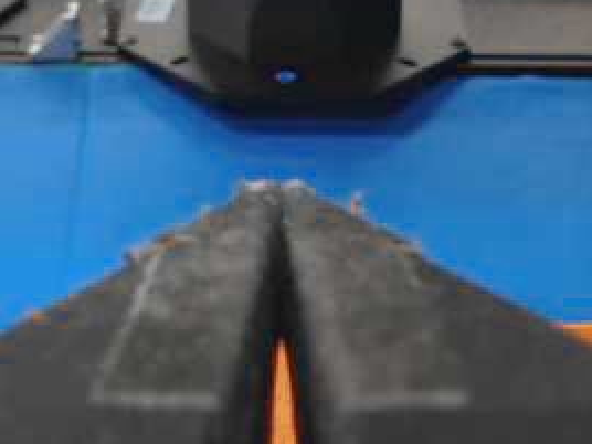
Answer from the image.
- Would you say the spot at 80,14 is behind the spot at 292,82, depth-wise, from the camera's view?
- Yes.
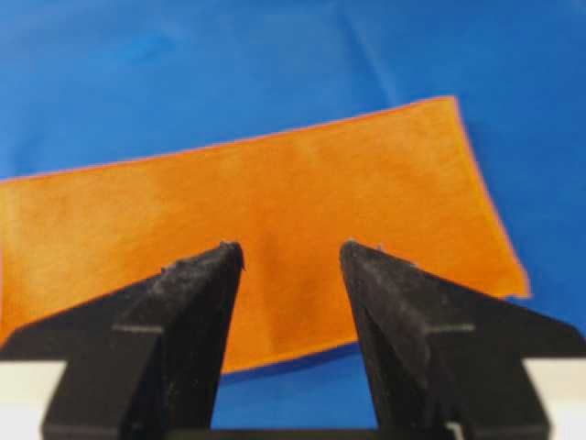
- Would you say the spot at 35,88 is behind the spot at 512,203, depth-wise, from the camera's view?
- Yes.
